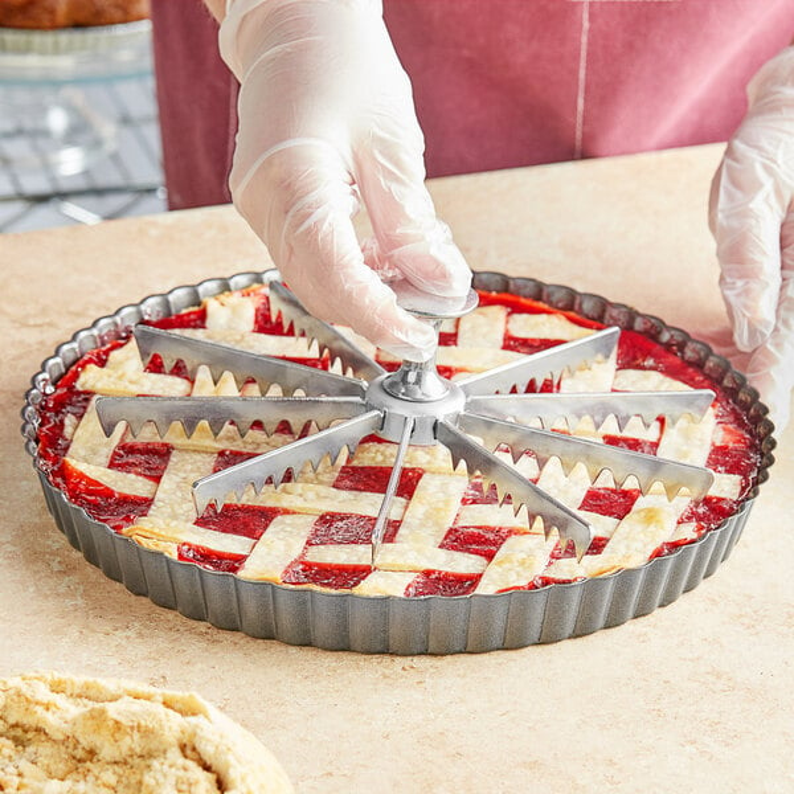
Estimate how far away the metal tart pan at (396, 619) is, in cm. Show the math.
Endpoints: (23, 449), (775, 449)
True size ~ 27.1 cm
Size in pixels = 775 - 23 = 752 px
Focal length ~ 2690 px
Distance from the camera = focal length * true size / size in pixels = 2690 * 27.1 / 752 = 96.9 cm
